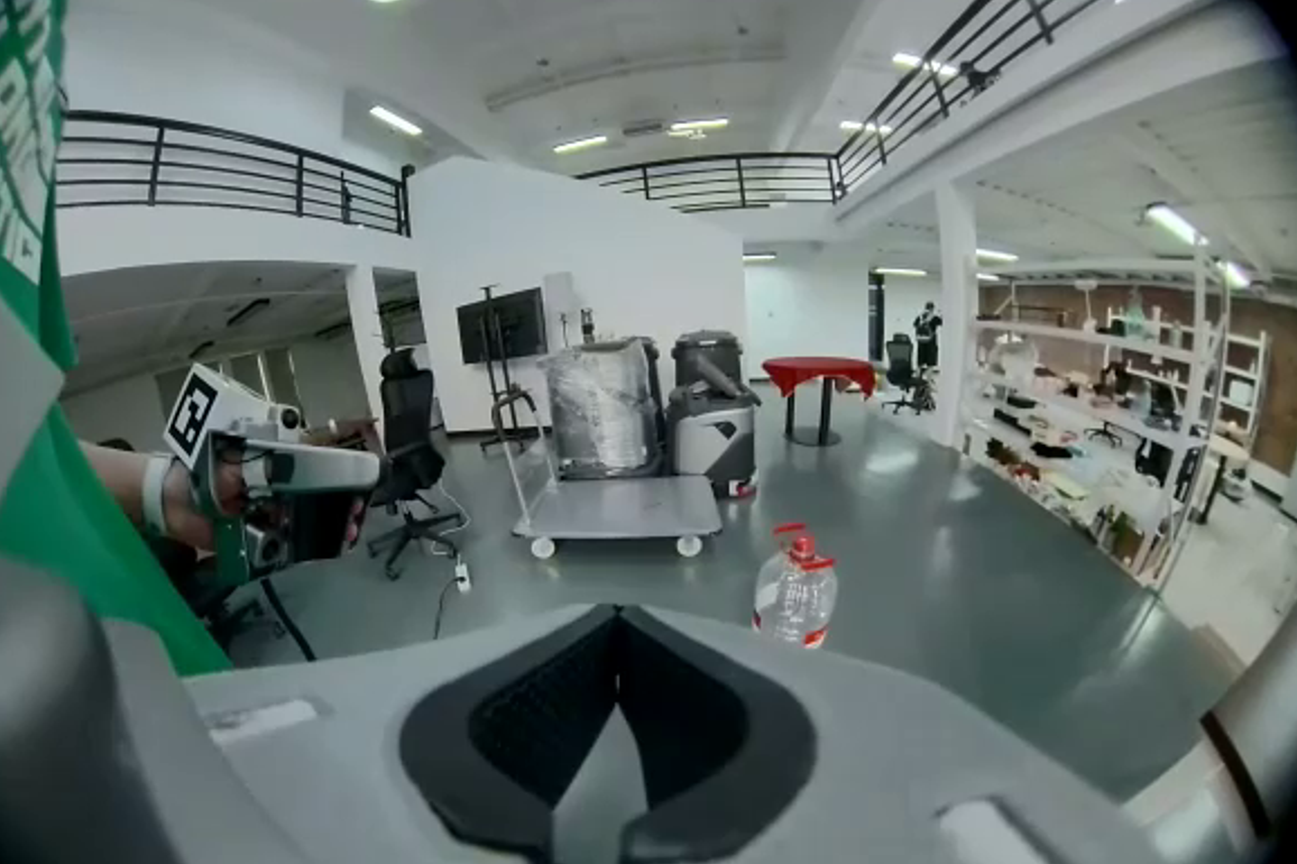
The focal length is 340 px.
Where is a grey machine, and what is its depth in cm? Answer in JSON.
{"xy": [710, 407], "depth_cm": 204.7}
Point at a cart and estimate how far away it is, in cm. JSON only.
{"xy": [624, 506], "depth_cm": 191.2}
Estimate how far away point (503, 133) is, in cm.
552.3
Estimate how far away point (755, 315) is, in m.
5.682
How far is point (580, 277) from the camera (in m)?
3.446
